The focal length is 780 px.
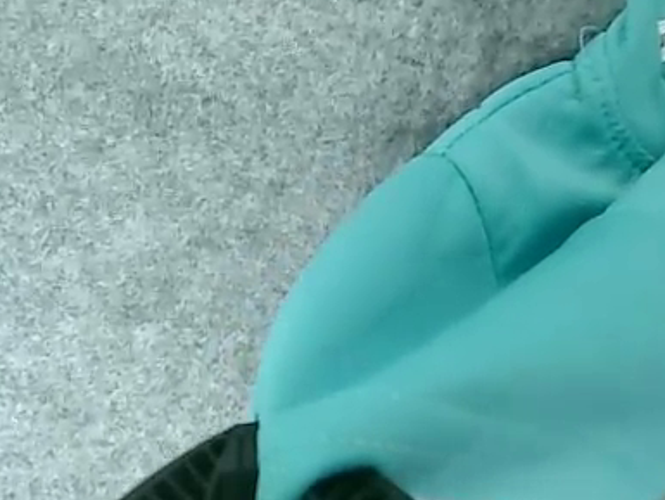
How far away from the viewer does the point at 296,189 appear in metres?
0.214

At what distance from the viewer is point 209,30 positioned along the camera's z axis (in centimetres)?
21.1

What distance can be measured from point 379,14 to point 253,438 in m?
0.126

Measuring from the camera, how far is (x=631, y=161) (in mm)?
187

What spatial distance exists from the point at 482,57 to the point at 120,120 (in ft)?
0.322

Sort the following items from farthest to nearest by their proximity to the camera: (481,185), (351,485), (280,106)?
1. (280,106)
2. (481,185)
3. (351,485)

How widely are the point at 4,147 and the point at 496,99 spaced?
0.134m

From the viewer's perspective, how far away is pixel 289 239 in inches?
8.48

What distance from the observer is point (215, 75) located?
0.697 feet

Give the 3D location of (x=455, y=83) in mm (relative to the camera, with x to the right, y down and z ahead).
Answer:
(32, -43, 208)

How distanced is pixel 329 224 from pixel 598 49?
79 millimetres

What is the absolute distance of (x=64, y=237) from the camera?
220 millimetres

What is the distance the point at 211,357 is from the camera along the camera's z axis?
220 millimetres

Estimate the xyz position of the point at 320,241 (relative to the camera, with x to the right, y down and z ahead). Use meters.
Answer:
(-0.003, -0.002, 0.214)

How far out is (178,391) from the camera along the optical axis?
22.2 centimetres

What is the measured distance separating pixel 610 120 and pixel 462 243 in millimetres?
47

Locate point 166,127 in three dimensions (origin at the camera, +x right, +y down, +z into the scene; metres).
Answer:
(-0.045, -0.033, 0.215)

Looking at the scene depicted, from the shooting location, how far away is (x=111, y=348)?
22.2 cm

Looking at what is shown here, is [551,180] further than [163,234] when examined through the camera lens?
No

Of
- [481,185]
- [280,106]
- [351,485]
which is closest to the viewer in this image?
[351,485]

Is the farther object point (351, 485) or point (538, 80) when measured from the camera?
point (538, 80)

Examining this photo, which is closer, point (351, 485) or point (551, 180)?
point (351, 485)
